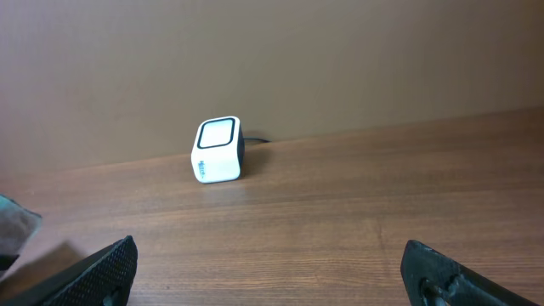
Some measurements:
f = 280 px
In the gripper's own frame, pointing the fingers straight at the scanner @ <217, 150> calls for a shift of 10 centimeters left and 13 centimeters down.
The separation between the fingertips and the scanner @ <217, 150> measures 42 centimeters.
